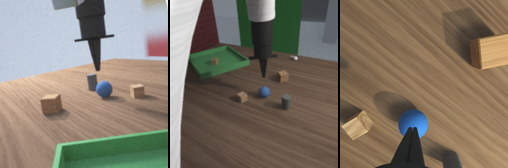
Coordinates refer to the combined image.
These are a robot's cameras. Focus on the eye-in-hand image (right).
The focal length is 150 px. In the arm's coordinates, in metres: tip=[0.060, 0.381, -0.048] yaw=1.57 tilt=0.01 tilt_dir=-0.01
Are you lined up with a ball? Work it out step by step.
Ball: at (413, 121)
Spot straight below the gripper: (414, 113)
Error right in the image ~ -0.001 m
Error up in the image ~ -0.006 m
Image right, in the arm's axes = (cos(yaw), sin(yaw)) = (cos(1.57), sin(1.57)) = (0.001, 1.000)
Image up, in the arm's axes = (-sin(yaw), cos(yaw)) = (-1.000, 0.001)
Move = error right * image right + error up * image up = -0.001 * (0.001, 1.000) + (-0.006) * (-1.000, 0.001) = (0.006, -0.001) m
Goal = tip + move = (0.060, 0.381) + (0.006, -0.001) = (0.066, 0.380) m
Length of the move = sqrt(0.006**2 + (-0.001)**2) = 0.006 m
Lined up (within 0.02 m)? 0.006 < 0.02, so yes
